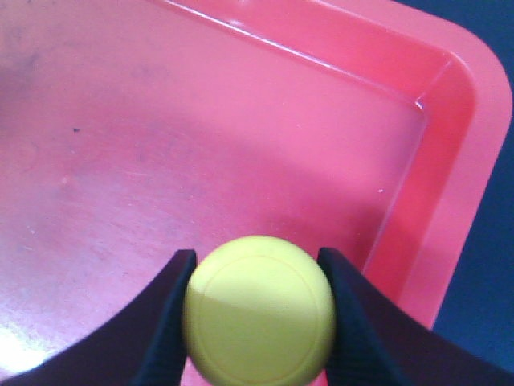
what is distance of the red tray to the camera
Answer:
0.209 meters from the camera.
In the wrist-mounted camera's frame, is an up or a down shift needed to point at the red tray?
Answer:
Should be up.
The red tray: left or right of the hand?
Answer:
Left, judging by the image.
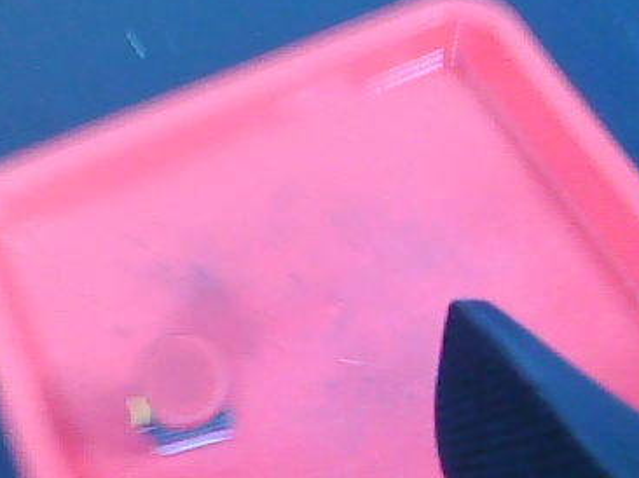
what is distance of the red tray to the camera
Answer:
0.475 meters from the camera.
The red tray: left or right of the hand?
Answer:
Right, judging by the image.
